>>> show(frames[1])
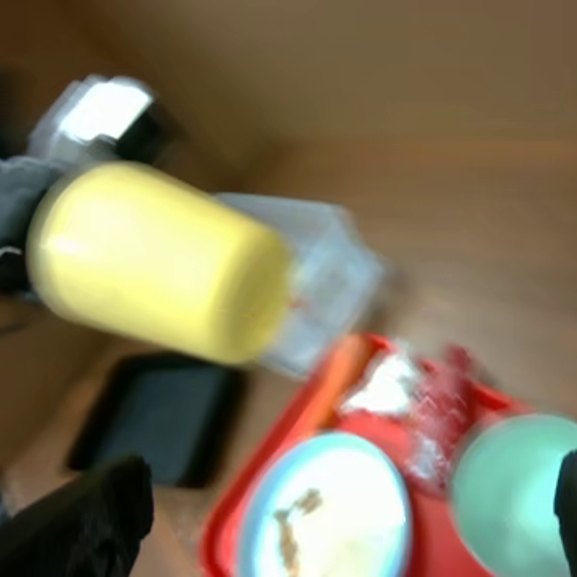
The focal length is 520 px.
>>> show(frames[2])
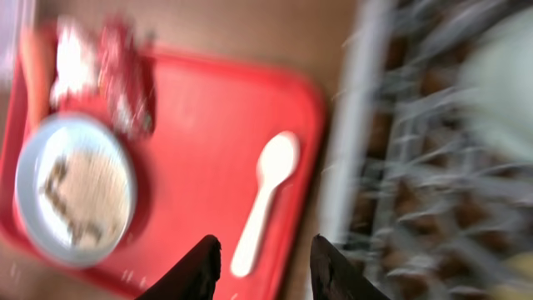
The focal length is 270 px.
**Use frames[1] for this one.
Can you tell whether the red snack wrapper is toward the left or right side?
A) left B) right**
B

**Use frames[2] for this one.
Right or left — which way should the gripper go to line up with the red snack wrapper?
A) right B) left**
B

